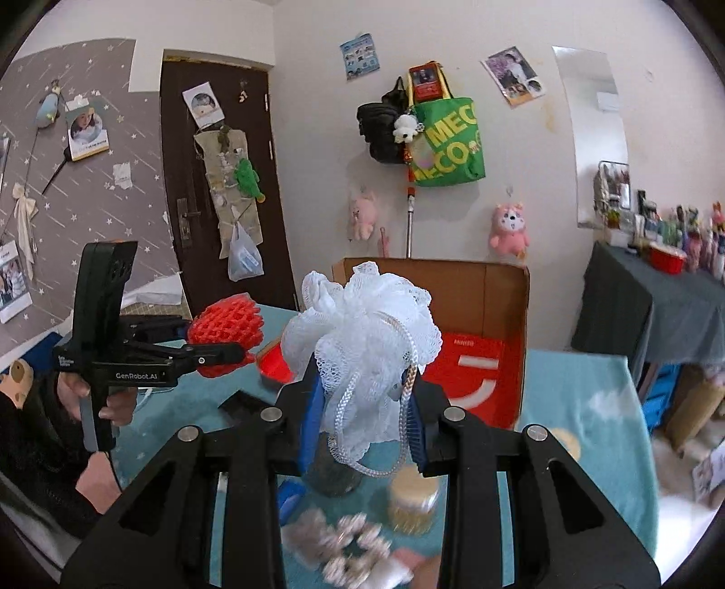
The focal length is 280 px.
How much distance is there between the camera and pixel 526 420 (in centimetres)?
27.3

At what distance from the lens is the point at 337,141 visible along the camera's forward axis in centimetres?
143.8

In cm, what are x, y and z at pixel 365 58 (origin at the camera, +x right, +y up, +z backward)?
(3.2, 126.8, -114.8)

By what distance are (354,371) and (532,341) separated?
1460mm

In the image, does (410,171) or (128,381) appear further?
(410,171)

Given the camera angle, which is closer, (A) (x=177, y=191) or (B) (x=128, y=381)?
(B) (x=128, y=381)

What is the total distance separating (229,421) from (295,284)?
70.14 inches

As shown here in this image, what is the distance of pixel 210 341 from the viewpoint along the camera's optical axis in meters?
0.207

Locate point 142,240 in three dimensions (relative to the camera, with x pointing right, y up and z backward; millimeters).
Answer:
(-1011, 227, -997)

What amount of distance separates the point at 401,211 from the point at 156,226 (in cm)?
124.0

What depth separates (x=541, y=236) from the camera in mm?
1065

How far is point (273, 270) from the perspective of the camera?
71.68 inches

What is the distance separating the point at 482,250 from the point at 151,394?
1354 mm

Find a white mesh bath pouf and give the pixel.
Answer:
(367, 335)

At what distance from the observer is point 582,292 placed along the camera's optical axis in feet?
3.354

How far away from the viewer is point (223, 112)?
1.282 m

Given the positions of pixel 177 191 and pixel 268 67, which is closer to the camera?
pixel 177 191

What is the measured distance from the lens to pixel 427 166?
1.073 meters
